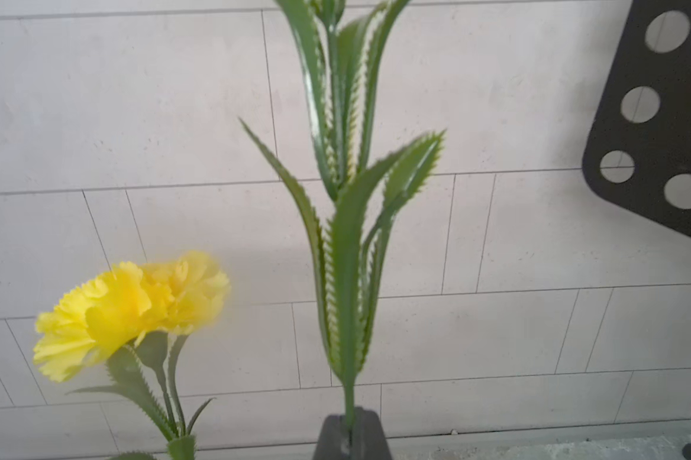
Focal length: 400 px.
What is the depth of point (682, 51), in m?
0.24
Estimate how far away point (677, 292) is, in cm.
42.2
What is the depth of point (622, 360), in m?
0.47
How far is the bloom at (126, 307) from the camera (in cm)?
14.0
